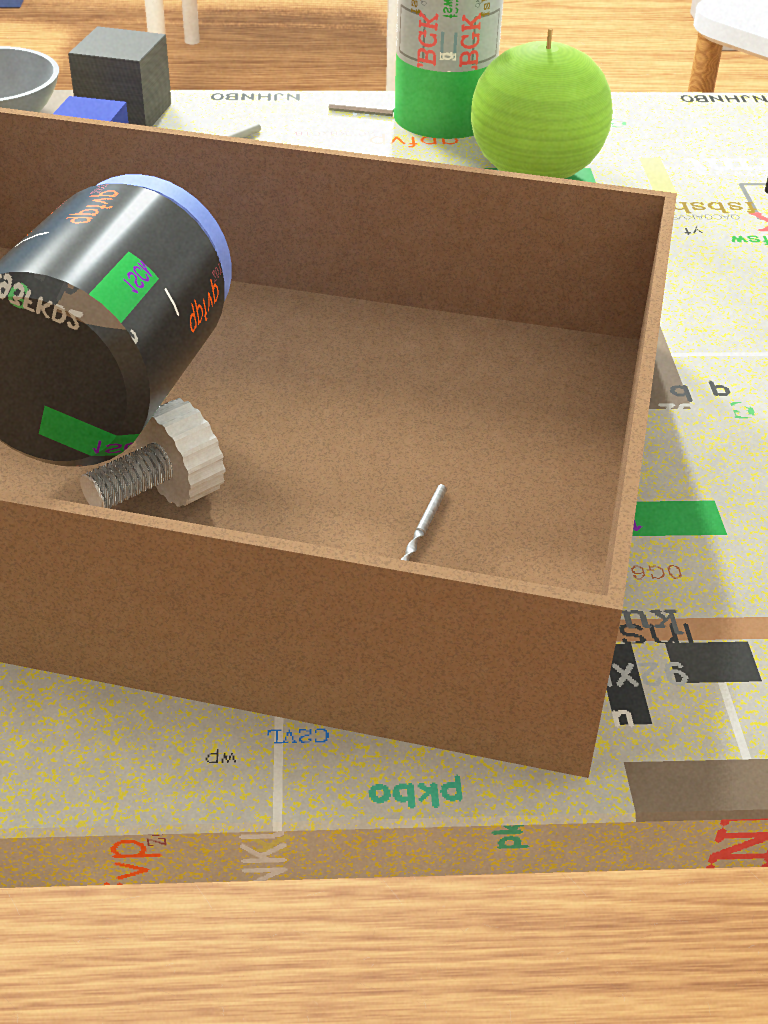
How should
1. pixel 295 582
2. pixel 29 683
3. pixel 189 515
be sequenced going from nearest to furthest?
pixel 295 582 → pixel 29 683 → pixel 189 515

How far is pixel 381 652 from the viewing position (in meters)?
0.400

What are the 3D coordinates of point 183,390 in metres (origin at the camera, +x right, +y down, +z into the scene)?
(-0.086, -0.052, 0.565)

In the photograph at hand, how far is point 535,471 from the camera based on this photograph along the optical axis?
0.528m

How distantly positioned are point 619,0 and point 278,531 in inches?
98.25

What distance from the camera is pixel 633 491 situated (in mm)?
407

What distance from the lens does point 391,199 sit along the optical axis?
58.7 centimetres

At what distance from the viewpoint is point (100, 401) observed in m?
0.444

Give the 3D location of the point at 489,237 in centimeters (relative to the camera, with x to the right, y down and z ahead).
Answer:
(4.7, -12.3, 58.8)

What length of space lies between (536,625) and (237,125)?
0.492 metres

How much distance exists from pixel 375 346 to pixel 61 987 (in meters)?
0.655

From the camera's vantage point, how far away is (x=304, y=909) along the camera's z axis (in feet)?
3.505

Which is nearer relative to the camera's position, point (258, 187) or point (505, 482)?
point (505, 482)

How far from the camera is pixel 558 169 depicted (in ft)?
2.299

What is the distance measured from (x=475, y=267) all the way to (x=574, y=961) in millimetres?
651

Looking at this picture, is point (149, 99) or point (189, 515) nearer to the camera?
point (189, 515)

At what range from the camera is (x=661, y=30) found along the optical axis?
257.3cm
